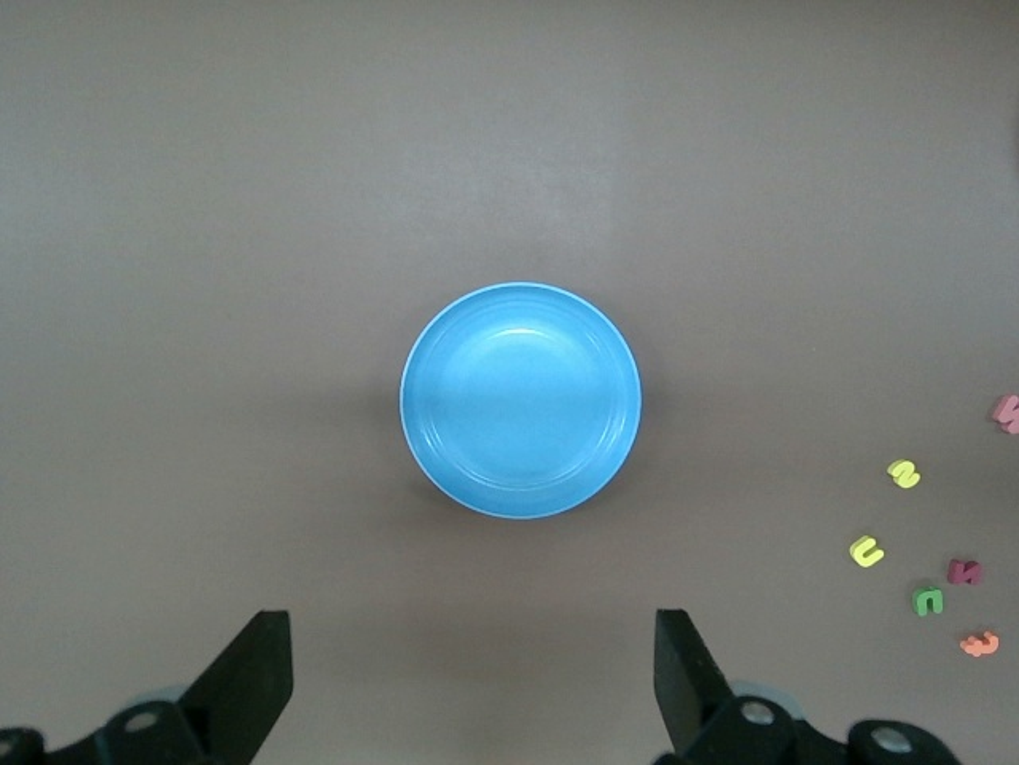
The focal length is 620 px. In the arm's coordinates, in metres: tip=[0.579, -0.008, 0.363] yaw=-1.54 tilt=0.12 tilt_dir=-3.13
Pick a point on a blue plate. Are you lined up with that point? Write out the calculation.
Blue plate: pixel (521, 381)
Spot straight below the gripper: (502, 375)
Error right in the picture ≈ 0.016 m
Error up in the picture ≈ -0.005 m
Picture right, in the arm's axes = (cos(yaw), sin(yaw)) = (cos(-1.54), sin(-1.54)) = (0.031, -1.000)
Picture up, in the arm's axes = (-sin(yaw), cos(yaw)) = (1.000, 0.031)
Move = error right × picture right + error up × picture up = 0.016 × (0.031, -1.000) + (-0.005) × (1.000, 0.031) = (-0.005, -0.016) m
New position = tip + move = (0.579, -0.008) + (-0.005, -0.016) = (0.574, -0.024) m
Length of the move = √((-0.005)² + (-0.016)²) = 0.017 m
Lined up (within 0.02 m)? 0.017 < 0.02, so yes
